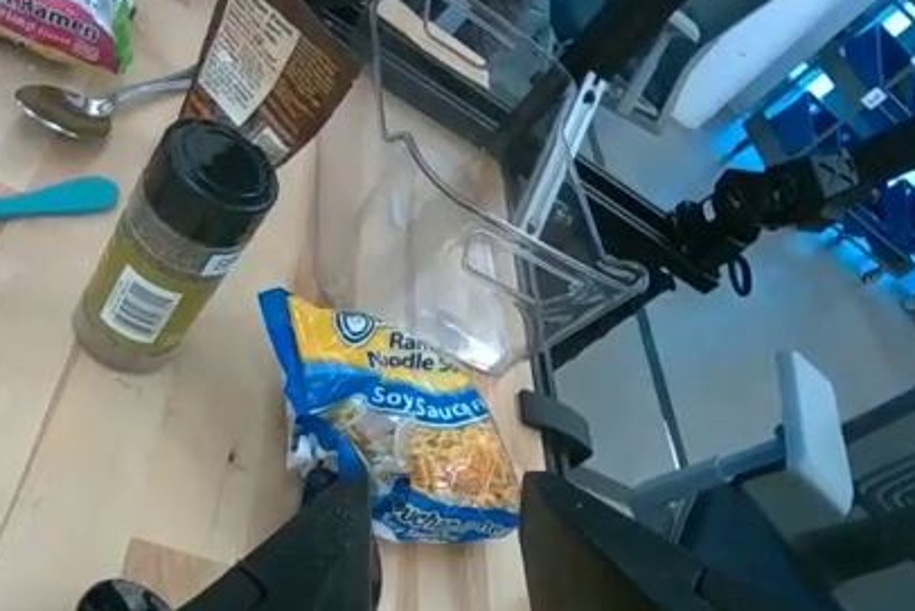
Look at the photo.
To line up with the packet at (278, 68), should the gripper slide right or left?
Left

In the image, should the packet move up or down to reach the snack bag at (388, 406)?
Down

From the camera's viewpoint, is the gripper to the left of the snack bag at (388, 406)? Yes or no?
No

